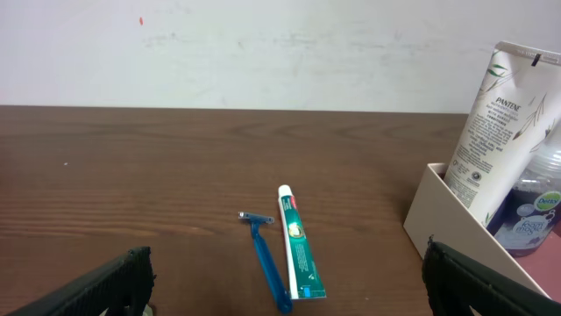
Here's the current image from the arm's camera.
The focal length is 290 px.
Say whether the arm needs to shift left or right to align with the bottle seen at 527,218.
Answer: For the bottle seen at 527,218, it's right.
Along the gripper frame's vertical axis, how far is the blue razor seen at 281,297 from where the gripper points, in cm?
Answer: In gripper coordinates, the vertical correction needed to align with the blue razor seen at 281,297 is 15.3 centimetres down.
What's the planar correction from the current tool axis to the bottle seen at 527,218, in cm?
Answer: To line the gripper up with the bottle seen at 527,218 in its own frame, it should move 23.7 centimetres right and 9.9 centimetres down.
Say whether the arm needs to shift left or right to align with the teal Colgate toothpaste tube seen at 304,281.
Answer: For the teal Colgate toothpaste tube seen at 304,281, it's right.
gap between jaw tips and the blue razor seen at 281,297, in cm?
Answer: That's about 18.5 centimetres.
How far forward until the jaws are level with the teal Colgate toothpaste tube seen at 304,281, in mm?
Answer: About 116 millimetres, forward only.
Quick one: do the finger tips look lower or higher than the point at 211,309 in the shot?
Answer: In the shot, the finger tips appear higher than the point at 211,309.
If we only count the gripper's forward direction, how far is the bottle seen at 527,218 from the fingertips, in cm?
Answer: I'd say 14.9 centimetres.
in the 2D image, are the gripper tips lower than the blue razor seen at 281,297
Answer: No.
